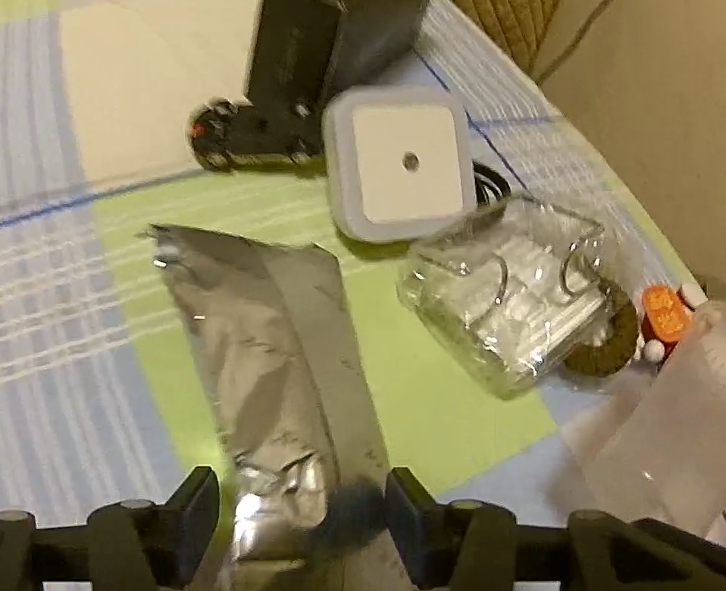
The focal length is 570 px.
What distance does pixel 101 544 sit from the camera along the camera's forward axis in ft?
0.25

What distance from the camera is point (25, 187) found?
8.67 inches

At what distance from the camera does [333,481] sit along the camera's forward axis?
0.13 metres

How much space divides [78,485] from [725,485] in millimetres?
211

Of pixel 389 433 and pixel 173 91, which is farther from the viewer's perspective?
pixel 173 91

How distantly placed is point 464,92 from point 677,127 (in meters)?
0.58

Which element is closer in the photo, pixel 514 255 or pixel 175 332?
pixel 175 332

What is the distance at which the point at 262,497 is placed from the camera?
12.1 cm

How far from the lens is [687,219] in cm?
76.8

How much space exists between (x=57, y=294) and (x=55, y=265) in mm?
14

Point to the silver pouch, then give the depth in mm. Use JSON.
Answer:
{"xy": [271, 348], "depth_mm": 143}

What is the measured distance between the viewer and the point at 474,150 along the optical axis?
31.6 centimetres

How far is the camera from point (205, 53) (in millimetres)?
301

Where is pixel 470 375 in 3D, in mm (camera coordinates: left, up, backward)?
(-45, -32, -230)

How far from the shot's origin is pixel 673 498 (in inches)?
5.41

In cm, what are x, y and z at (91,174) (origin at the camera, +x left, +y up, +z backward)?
(12.3, 5.8, -23.3)

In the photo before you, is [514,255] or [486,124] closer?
[514,255]

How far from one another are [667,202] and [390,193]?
737mm
